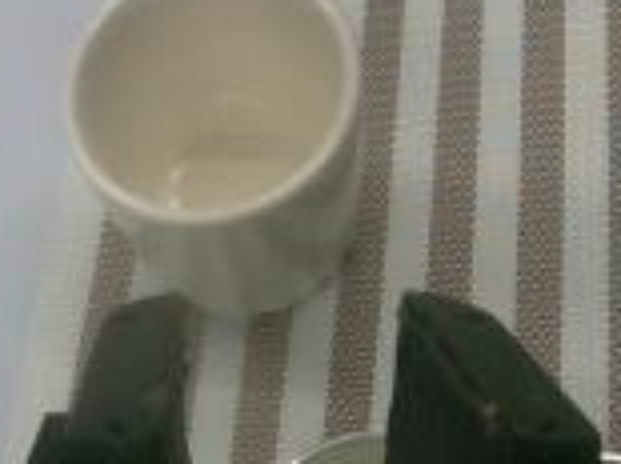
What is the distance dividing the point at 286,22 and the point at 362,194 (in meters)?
0.06

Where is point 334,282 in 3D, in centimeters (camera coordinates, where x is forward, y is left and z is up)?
(23.4, -0.6, -1.4)

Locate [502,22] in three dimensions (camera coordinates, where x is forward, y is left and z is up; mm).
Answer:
(263, -54, 60)

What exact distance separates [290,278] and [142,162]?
0.170 feet

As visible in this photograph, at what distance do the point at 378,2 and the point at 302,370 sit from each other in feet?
0.37

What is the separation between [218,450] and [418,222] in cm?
8.1

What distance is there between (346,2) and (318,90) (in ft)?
0.18

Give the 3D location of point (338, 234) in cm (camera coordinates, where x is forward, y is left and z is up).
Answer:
(22.0, -0.6, -0.1)

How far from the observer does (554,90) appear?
0.25 metres

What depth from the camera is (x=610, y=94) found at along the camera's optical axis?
9.90 inches

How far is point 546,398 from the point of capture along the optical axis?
0.08 meters

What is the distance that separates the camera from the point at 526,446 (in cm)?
7.2

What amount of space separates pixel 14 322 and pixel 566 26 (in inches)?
6.95

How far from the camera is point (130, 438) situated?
2.90 inches

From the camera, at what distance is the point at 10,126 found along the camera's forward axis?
259 mm

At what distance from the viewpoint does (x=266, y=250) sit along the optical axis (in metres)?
0.20

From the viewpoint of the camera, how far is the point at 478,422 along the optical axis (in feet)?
0.25

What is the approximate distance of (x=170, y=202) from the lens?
0.805 ft
